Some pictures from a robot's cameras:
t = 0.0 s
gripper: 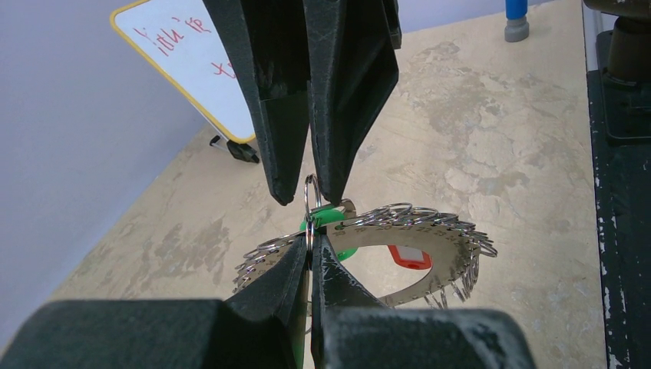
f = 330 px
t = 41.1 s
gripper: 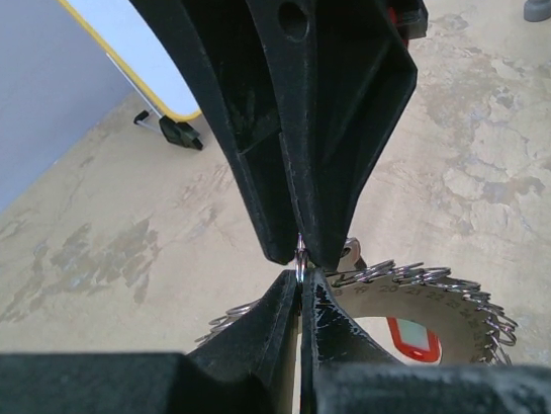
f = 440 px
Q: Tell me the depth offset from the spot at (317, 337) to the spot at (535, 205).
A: Around 23.0 centimeters.
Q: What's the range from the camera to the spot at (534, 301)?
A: Around 26.7 centimeters.
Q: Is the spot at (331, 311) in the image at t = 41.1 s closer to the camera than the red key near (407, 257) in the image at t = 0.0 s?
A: Yes.
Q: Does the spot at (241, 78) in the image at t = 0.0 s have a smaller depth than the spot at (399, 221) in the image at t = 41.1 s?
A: Yes.
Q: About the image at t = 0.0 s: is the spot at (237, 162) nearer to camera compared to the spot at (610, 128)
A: No.
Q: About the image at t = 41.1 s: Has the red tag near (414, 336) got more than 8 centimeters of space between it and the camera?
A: Yes.
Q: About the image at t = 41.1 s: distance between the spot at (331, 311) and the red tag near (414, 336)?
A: Around 10.6 centimeters.
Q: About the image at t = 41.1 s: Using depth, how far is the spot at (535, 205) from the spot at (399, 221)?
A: Around 10.6 centimeters.
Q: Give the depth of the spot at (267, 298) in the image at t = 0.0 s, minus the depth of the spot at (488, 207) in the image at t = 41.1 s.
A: -25.4 centimeters.
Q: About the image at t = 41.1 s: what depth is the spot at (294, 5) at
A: Around 10.7 centimeters.
